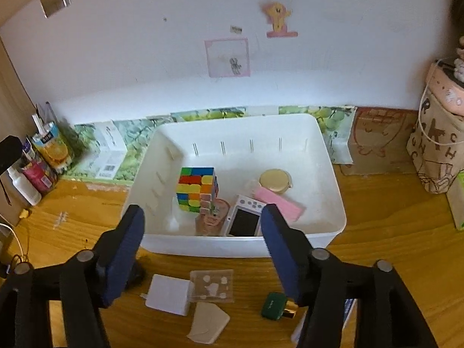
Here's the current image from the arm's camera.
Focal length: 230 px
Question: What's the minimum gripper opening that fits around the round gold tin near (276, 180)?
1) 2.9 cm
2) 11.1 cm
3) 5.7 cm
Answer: 3) 5.7 cm

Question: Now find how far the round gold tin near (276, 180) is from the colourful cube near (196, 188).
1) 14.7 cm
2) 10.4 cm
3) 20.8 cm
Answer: 1) 14.7 cm

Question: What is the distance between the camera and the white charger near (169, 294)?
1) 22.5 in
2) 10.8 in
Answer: 2) 10.8 in

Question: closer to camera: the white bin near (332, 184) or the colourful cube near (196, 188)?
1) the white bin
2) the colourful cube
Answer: 1) the white bin

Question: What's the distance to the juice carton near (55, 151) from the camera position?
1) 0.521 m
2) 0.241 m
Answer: 1) 0.521 m

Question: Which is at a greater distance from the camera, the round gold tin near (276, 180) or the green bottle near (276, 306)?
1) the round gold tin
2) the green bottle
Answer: 1) the round gold tin

